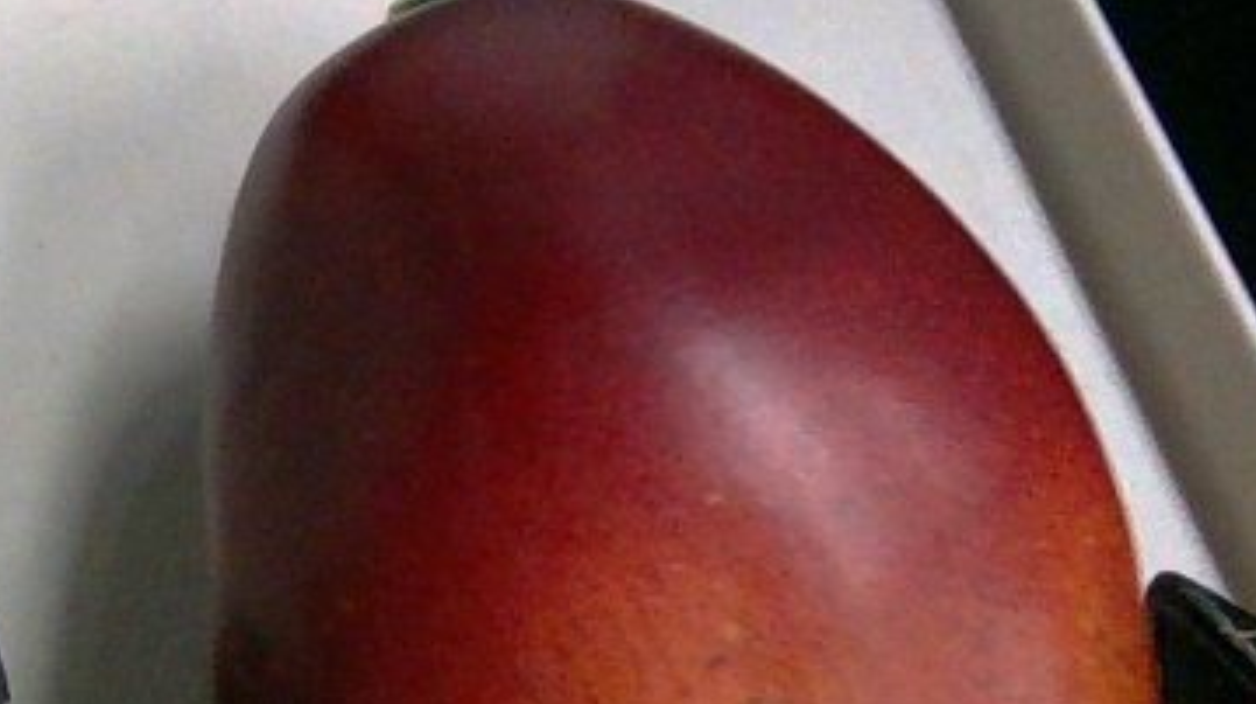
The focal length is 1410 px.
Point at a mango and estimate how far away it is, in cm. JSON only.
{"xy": [687, 625], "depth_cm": 7.1}
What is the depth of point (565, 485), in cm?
7.5
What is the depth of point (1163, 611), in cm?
9.4
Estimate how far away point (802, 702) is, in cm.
7.0
